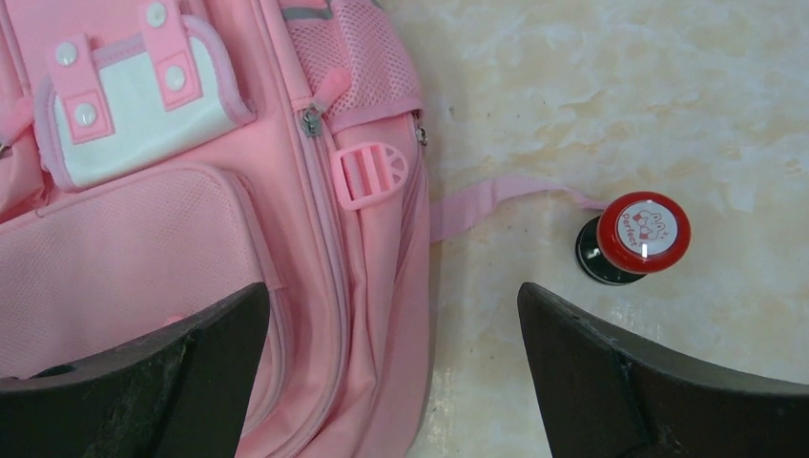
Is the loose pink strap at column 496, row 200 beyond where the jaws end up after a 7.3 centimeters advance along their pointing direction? Yes
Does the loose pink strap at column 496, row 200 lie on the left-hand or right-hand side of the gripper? Right
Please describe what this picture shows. A pink bag with zippers and a mesh pocket lies on a pale marbled surface beside a small red-topped object with a black base, with two dark gripper fingers in the foreground.
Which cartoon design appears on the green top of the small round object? The top is red, not green.
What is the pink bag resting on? The pink bag is resting on a pale, marbled surface.
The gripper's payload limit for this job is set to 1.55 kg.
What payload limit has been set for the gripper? 1.55 kg
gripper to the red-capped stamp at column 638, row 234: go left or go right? Right
